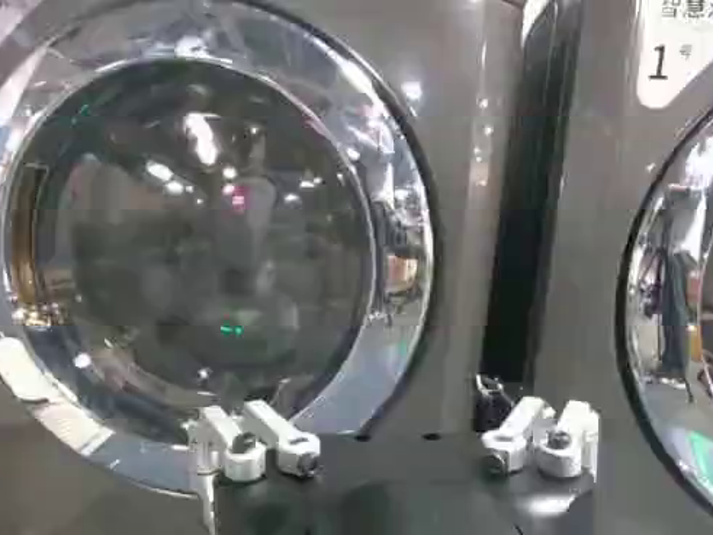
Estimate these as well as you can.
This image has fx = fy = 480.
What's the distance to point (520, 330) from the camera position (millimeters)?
~584 millimeters.
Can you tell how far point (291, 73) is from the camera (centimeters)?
~53.9 centimeters.
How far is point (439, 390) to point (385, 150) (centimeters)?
~28.9 centimeters.
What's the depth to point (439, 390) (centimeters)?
~57.8 centimeters.
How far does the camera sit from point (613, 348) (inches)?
~21.0 inches.
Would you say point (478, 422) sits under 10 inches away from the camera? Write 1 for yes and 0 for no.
0
